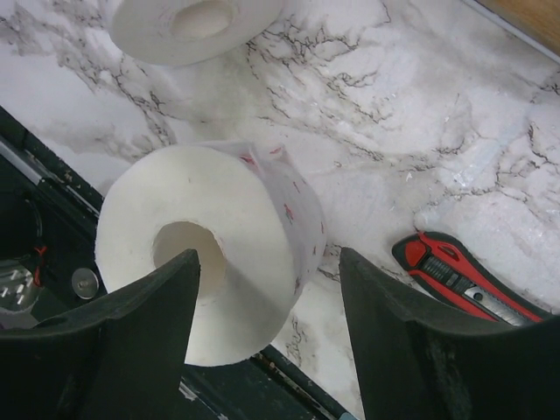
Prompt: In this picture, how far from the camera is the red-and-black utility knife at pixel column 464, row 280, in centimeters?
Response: about 22.8 centimeters

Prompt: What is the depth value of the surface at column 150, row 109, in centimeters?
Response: about 29.1 centimeters

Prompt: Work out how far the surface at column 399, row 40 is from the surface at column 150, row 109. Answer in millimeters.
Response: about 204 millimeters

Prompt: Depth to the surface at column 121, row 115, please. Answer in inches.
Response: about 11.8 inches

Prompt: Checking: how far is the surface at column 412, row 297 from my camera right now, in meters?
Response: about 0.090 meters

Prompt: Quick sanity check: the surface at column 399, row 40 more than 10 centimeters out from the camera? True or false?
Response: true

